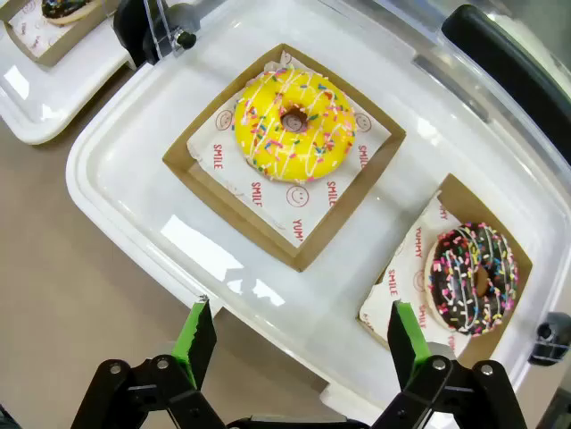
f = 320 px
**Could you work out the distance between the chocolate sprinkled donut at (473, 280) and the point at (550, 182) (cm)?**
18.3 cm

**distance from camera to the point at (86, 104) (cm)?**
25.3 cm

**what's the real distance the point at (86, 104) to the point at (285, 368)
[cm]**
29.7 cm

**Which is the far one, the chocolate sprinkled donut at (473, 280) or the point at (550, 182)?**
The point at (550, 182)

**From where this photo was taken, how far away is the point at (211, 137) (cm)?**
25.0 cm

**How far does the point at (338, 185) lie from the point of view of this shot (cm)?**
26.1 cm

